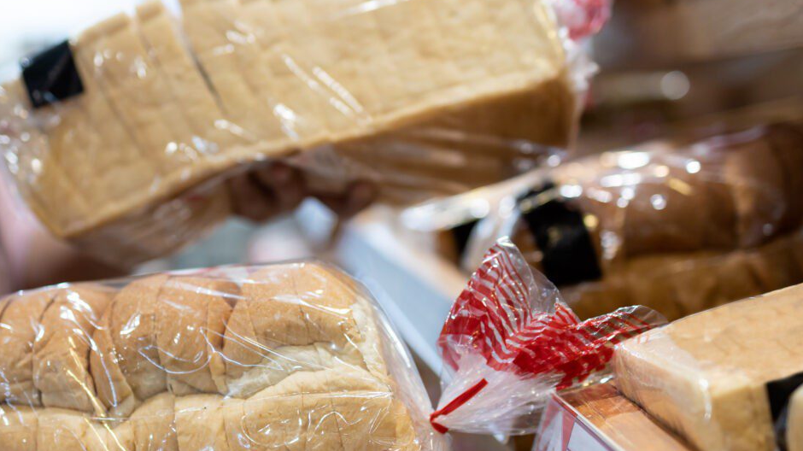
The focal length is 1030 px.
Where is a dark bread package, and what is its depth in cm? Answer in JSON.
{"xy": [732, 212], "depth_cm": 57.1}
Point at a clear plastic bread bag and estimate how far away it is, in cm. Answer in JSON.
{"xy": [144, 442], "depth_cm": 45.0}
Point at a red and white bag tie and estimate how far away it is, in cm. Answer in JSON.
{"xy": [520, 346], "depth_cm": 40.9}
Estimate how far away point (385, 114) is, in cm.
60.4
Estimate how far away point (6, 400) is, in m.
0.47
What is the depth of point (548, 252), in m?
0.57
